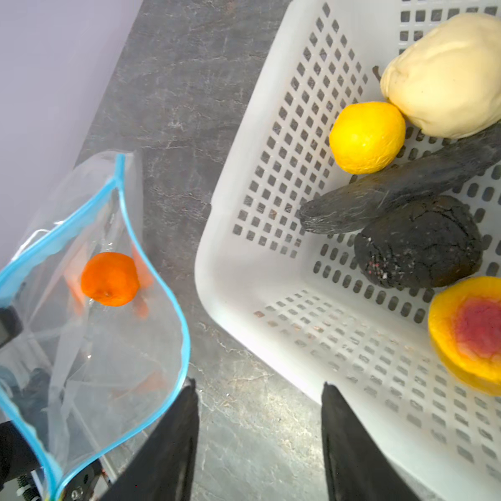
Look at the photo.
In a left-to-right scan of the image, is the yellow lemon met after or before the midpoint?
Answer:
after
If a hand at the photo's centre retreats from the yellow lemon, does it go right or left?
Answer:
left
